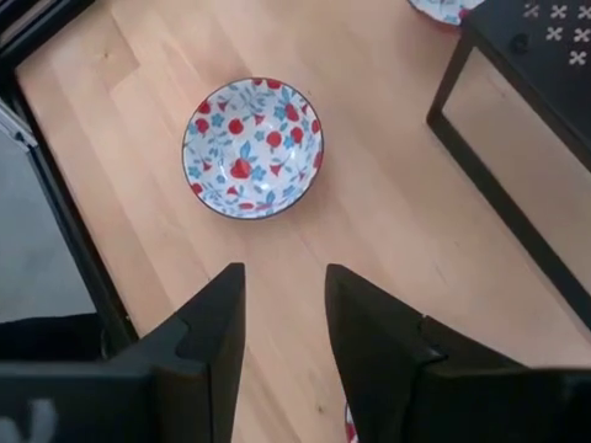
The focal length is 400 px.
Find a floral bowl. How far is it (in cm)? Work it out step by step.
Position in the image: (253, 147)
Opposite edges: (253, 78), (253, 218)
Apparent size = 218 - 78 = 140 px
Physical size ~ 12.0 cm
Distance from the camera = focal length * physical size / apparent size = 400 * 12.0 / 140 = 34.3 cm
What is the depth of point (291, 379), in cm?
35.5
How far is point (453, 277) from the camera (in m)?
0.328
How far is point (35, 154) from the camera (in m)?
0.458
